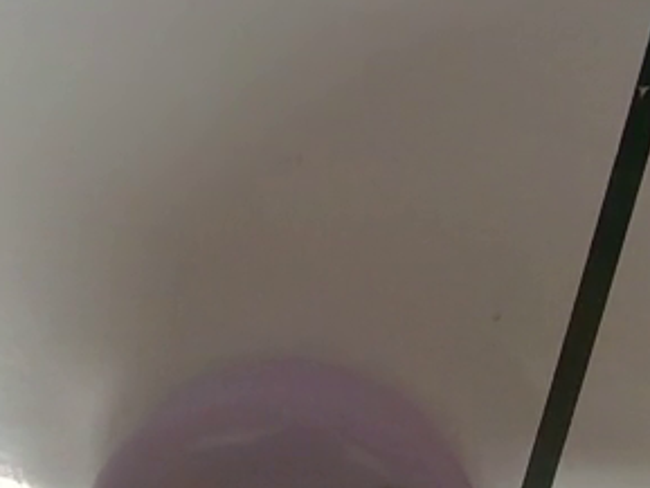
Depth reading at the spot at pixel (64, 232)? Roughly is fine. 11 cm
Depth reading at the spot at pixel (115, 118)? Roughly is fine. 11 cm
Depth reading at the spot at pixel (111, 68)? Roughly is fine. 11 cm
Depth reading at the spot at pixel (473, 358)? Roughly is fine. 11 cm
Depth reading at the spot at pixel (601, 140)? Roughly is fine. 11 cm
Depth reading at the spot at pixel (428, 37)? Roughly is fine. 11 cm
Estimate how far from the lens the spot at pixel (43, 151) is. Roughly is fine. 11 cm
